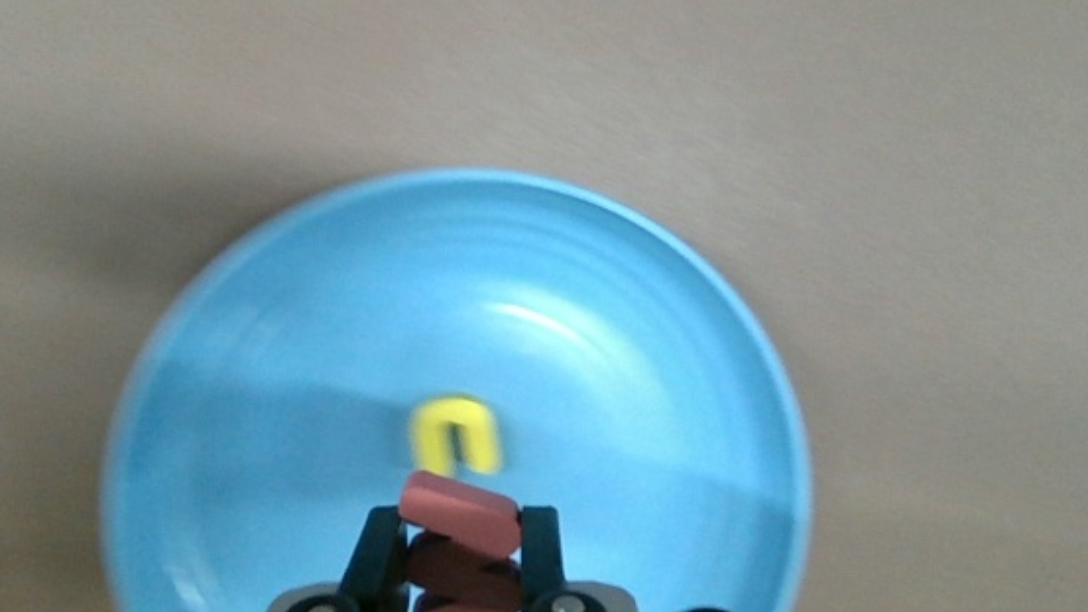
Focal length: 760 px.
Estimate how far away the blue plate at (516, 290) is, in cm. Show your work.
Actual size ≈ 18.6 cm
Opposite edges: (120, 405), (793, 400)
Size in the image = √((793 − 120)² + (405 − 400)²) = 673 px
Depth = focal length × actual size / size in the image = 760 × 18.6 / 673 = 21.0 cm
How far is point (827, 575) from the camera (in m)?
0.249
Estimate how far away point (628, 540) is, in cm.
23.7
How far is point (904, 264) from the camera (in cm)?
24.0
